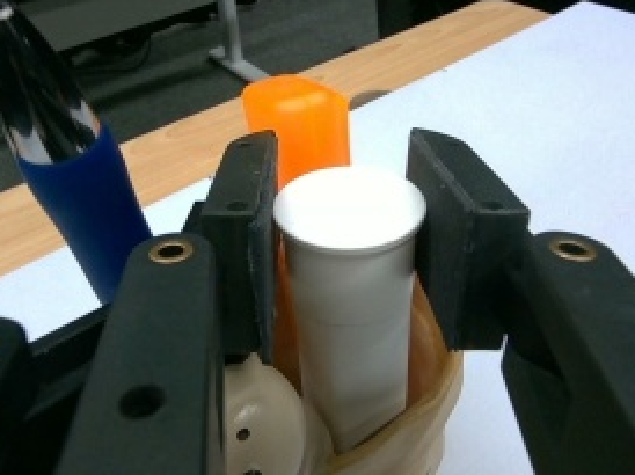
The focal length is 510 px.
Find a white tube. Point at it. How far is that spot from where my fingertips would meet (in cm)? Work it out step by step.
Where the fingertips would meet: pixel (352, 206), depth ≈ 11.2 cm
White tube: pixel (351, 207), depth ≈ 8.4 cm
Ahead = object depth - fingertip depth = 8.4 - 11.2 = -2.8 cm
Right of the fingertips ≈ -0.3 cm
Down from the fingertips ≈ 0.0 cm
Straight-line distance = √(ahead² + right² + down²) = √((-2.8)² + (-0.3)² + 0.0²) = 2.8 cm
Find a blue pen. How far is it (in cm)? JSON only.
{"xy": [68, 154], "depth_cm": 6.2}
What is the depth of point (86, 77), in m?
1.84
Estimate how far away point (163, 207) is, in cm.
27.2
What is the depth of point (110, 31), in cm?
155.3
